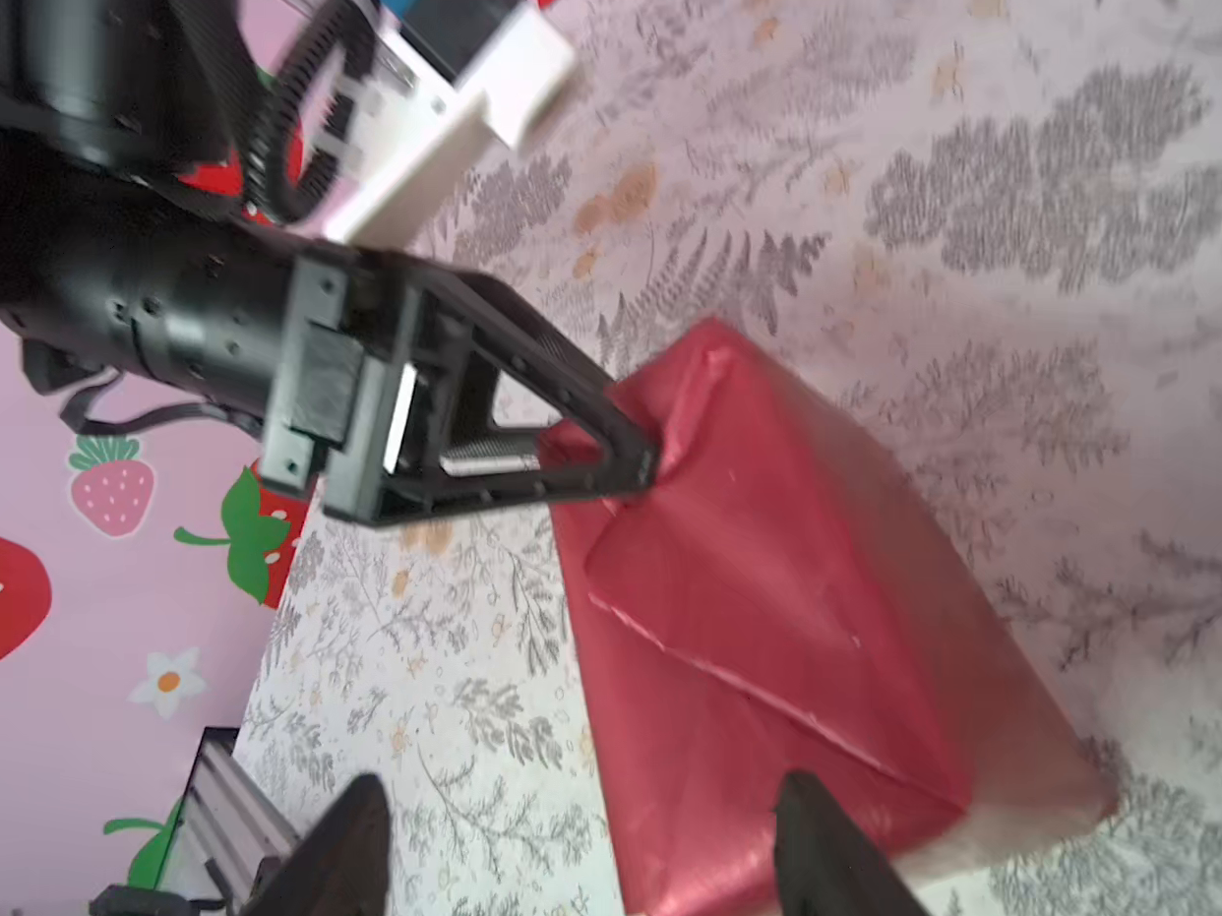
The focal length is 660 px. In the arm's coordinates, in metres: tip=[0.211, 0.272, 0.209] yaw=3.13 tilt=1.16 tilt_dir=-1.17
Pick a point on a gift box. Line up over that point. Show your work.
Gift box: pixel (788, 628)
Going straight down, the gripper lands at: (973, 826)
Gap right in the picture ≈ 0.007 m, ignoring height (the point only appears left of the landing spot because of the viewpoint)
Gap up in the picture ≈ 0.035 m
Picture right, in the arm's axes = (cos(yaw), sin(yaw)) = (cos(3.13), sin(3.13)) = (-1.000, 0.012)
Picture up, in the arm's axes = (-sin(yaw), cos(yaw)) = (-0.012, -1.000)
Move = gap right * picture right + gap up * picture up = 0.007 * (-1.000, 0.012) + 0.035 * (-0.012, -1.000) = (-0.007, -0.035) m
Goal = tip + move = (0.211, 0.272) + (-0.007, -0.035) = (0.204, 0.237) m
Length of the move = sqrt((-0.007)^2 + (-0.035)^2) = 0.036 m
Lined up already (within 0.02 m)? 0.036 >= 0.02, so no
